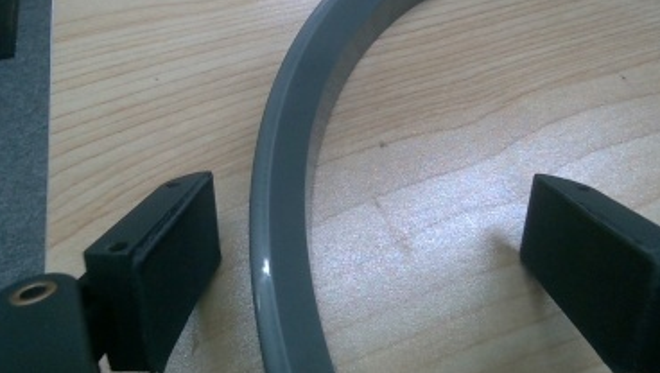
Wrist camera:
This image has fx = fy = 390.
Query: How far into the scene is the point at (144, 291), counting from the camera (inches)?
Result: 2.5
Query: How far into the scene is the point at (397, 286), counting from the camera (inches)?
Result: 3.9
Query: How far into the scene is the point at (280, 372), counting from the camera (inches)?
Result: 2.8
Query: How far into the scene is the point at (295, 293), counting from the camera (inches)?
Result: 3.1
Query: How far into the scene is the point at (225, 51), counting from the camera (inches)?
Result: 5.4
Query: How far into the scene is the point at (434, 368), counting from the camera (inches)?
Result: 3.6
